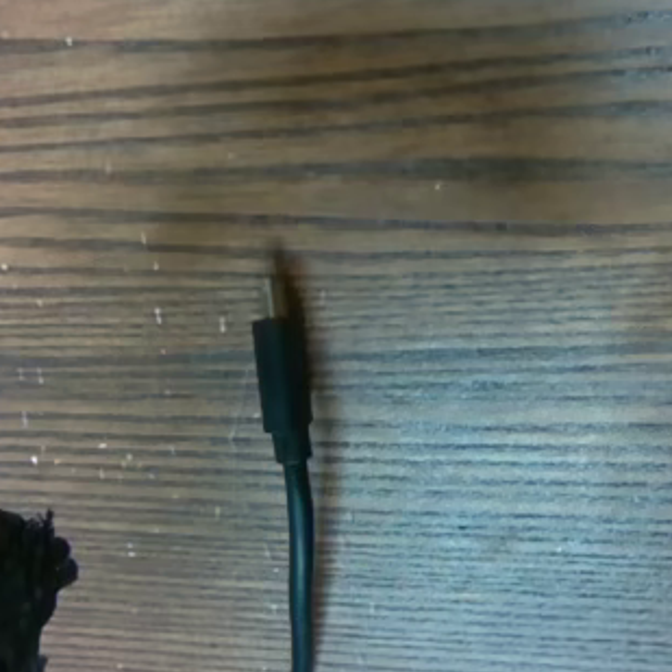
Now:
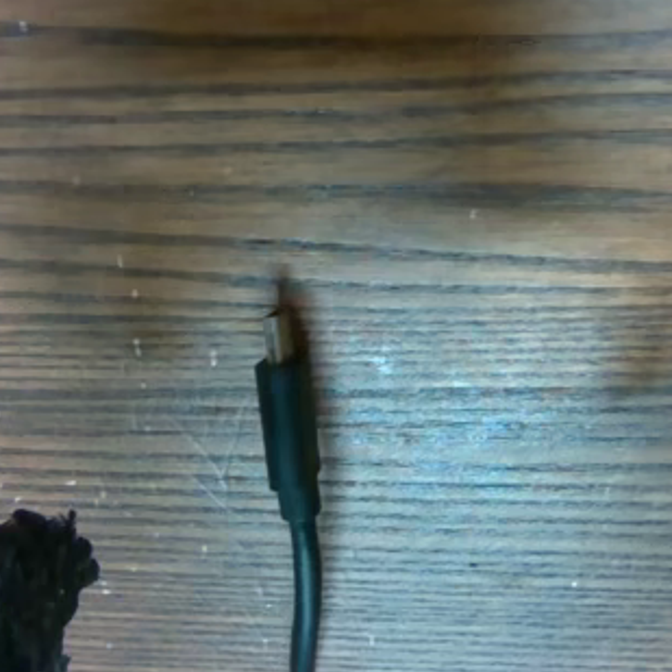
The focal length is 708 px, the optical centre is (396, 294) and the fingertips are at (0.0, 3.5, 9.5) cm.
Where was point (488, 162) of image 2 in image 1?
[448, 139]
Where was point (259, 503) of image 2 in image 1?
[265, 465]
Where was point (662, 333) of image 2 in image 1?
[617, 293]
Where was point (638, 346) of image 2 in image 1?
[597, 306]
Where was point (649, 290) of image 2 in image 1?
[601, 251]
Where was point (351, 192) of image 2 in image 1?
[333, 170]
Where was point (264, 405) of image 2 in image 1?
[259, 358]
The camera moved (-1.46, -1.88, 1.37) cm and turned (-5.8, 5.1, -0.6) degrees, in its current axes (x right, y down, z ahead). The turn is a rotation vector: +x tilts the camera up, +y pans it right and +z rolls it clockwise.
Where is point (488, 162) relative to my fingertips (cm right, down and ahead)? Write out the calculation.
Match in image 1: (448, 139)
Lens distortion: small
Without the rotation = (448, 139) rotated by (5.8, -5.1, 0.6) degrees = (387, 63)
Shift in x = 387 − 488 = -101 px
Pixels from centre = 387 − 396 = -9 px
Depth = (focal length × move right − pixels from centre × move ahead) / shift = (708 × (-1.46) − (-9) × 1.37) / (-101) = (-1033.68 − (-12.33)) / (-101) = -1021.35 / (-101) = 10.1 cm
Right of the camera = (x − centre x) × depth / focal length = (488 − 396) × 10.1 / 708 = 1.3 cm
Down from the camera = (y − centre y) × depth / focal length = (162 − 294) × 10.1 / 708 = -1.9 cm
Offset = (right, down, depth) − fingertips = (1.3, -1.9, 10.1) − (0.0, 3.5, 9.5) = (1.3, -5.4, 0.6) cm
Between the fingers? no
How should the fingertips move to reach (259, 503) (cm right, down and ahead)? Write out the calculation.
Match in image 1: (265, 465)
Lens distortion: small
Without the rotation = (265, 465) rotated by (5.8, -5.1, 0.6) degrees = (200, 392)
Shift in y = 392 − 503 = -111 px
Pixels from centre = 392 − 294 = 98 px
Depth = (focal length × move down − pixels from centre × move ahead) / shift = (708 × (-1.88) − 98 × 1.37) / (-111) = (-1331.04 − 134.26) / (-111) = -1465.3 / (-111) = 13.2 cm
Right of the camera = (x − centre x) × depth / focal length = (259 − 396) × 13.2 / 708 = -2.6 cm
Down from the camera = (y − centre y) × depth / focal length = (503 − 294) × 13.2 / 708 = 3.9 cm
Offset = (right, down, depth) − fingertips = (-2.6, 3.9, 13.2) − (0.0, 3.5, 9.5) = (-2.6, 0.4, 3.7) cm
Between the fingers? no
